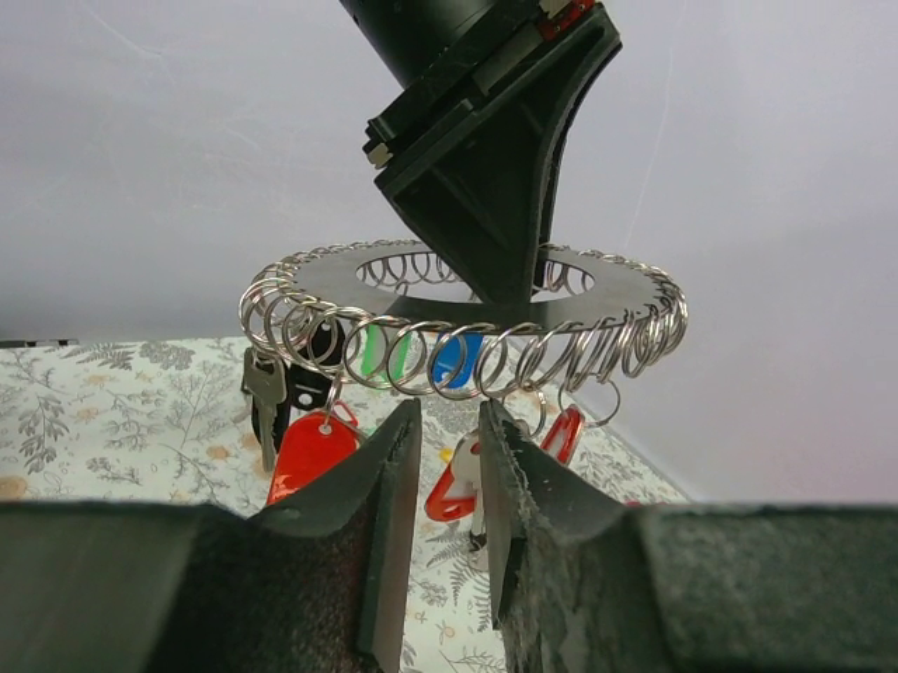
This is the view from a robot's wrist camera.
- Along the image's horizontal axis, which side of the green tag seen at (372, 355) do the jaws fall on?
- Right
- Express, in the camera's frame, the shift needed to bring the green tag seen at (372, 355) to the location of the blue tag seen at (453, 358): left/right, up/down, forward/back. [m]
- Right 0.022 meters, then down 0.001 meters, then back 0.005 meters
